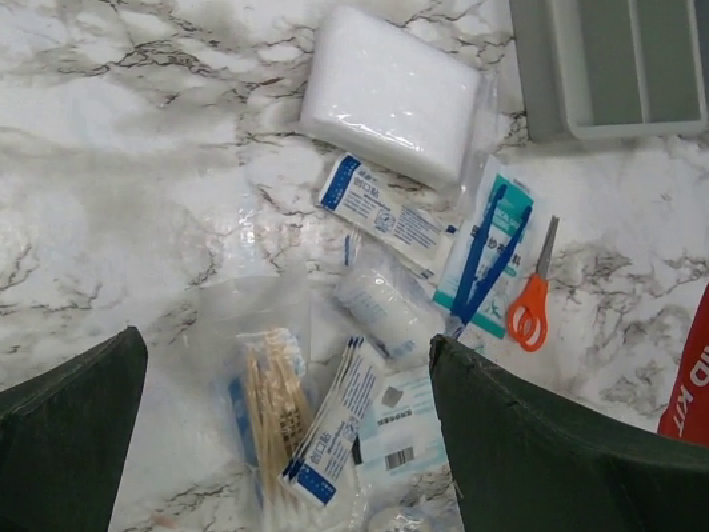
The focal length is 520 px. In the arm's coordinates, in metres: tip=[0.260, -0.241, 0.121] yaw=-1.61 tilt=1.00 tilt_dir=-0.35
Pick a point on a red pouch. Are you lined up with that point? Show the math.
Red pouch: at (695, 415)
Going straight down, the gripper lands at: (192, 337)
Offset right in the picture ≈ 0.209 m
Offset up in the picture ≈ -0.037 m
Picture right, in the arm's axes = (cos(yaw), sin(yaw)) = (cos(-1.61), sin(-1.61)) = (-0.039, -0.999)
Picture up, in the arm's axes = (-sin(yaw), cos(yaw)) = (0.999, -0.039)
Move = offset right · picture right + offset up · picture up = 0.209 · (-0.039, -0.999) + (-0.037) · (0.999, -0.039) = (-0.045, -0.207) m
Target = tip + move = (0.260, -0.241) + (-0.045, -0.207) = (0.215, -0.448) m
Length of the move = √((-0.045)² + (-0.207)²) = 0.212 m
Lined up (within 0.02 m)? 0.212 ≥ 0.02, so no
